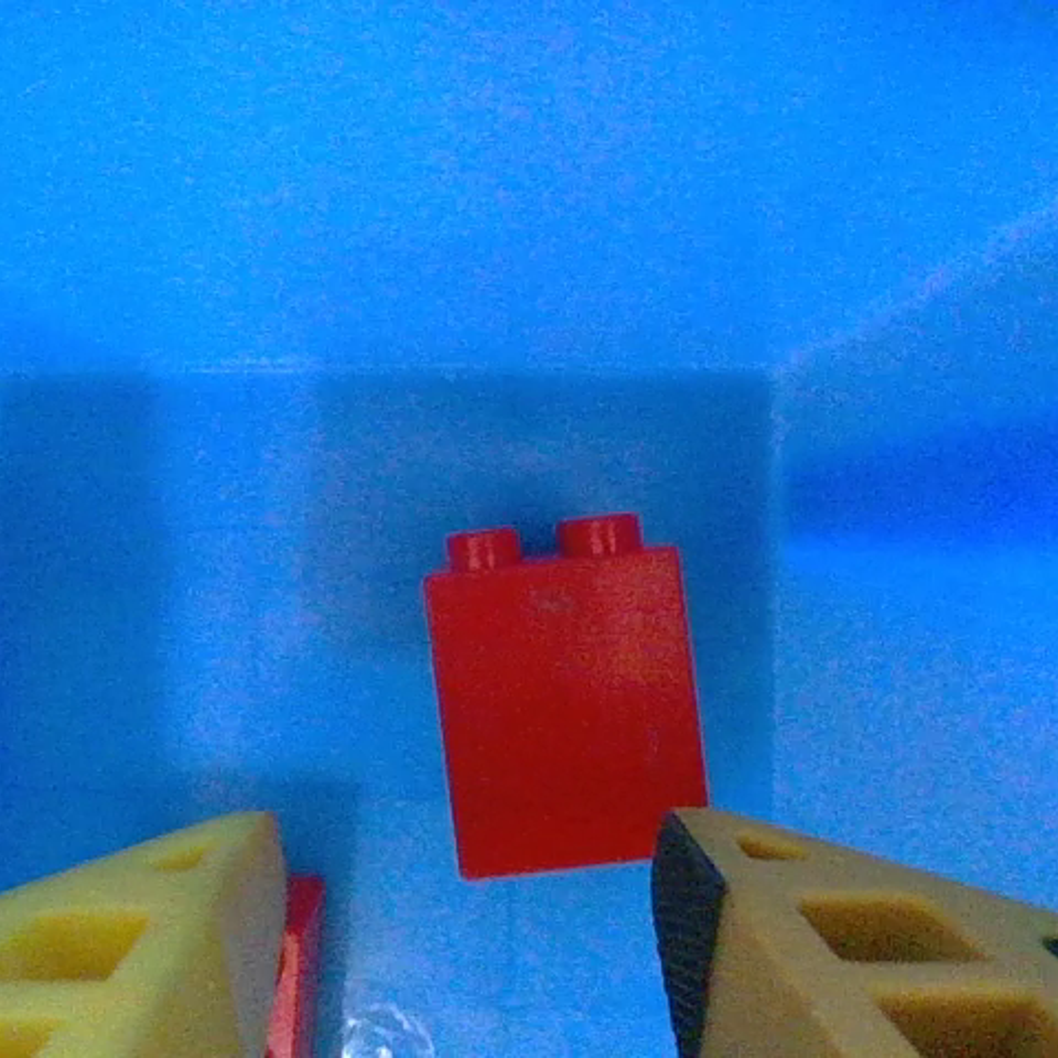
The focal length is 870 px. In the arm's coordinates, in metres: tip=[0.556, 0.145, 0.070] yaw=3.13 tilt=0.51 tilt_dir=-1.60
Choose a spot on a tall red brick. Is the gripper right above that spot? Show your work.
Tall red brick: at (567, 706)
Going straight down, the gripper lands at: (469, 821)
Error right in the image ≈ 0.012 m
Error up in the image ≈ 0.014 m
Image right, in the arm's axes = (cos(yaw), sin(yaw)) = (cos(3.13), sin(3.13)) = (-1.000, 0.012)
Image up, in the arm's axes = (-sin(yaw), cos(yaw)) = (-0.012, -1.000)
Move = error right × image right + error up × image up = 0.012 × (-1.000, 0.012) + 0.014 × (-0.012, -1.000) = (-0.012, -0.014) m
Goal = tip + move = (0.556, 0.145) + (-0.012, -0.014) = (0.544, 0.131) m
Distance to move = √((-0.012)² + (-0.014)²) = 0.018 m
Lined up (within 0.02 m)? 0.018 < 0.02, so yes
